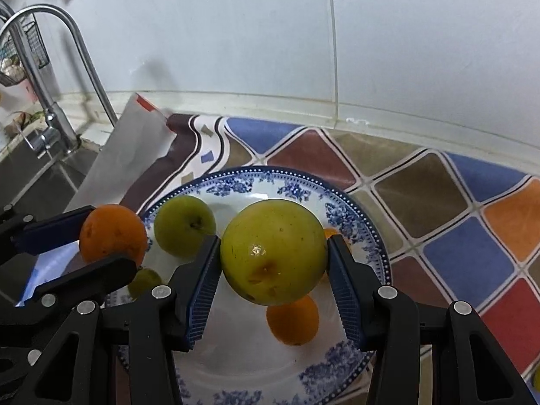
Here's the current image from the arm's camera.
**To centre the green apple at (x=182, y=224), which direction would be counterproductive to pan, right or left?**
right

**Counting sideways only, which of the yellow-green apple at (x=274, y=256) or the green apple at (x=182, y=224) sits farther from the left side of the frame?**
the yellow-green apple

**If a radar at the camera scanned the scene, which of the green apple at (x=182, y=224) or the yellow-green apple at (x=274, y=256) would give the longer echo delay?**
the green apple

**Assuming identical actual sizes, which would cover more pixels: the green apple at (x=182, y=224) or the yellow-green apple at (x=274, y=256)?**
the yellow-green apple

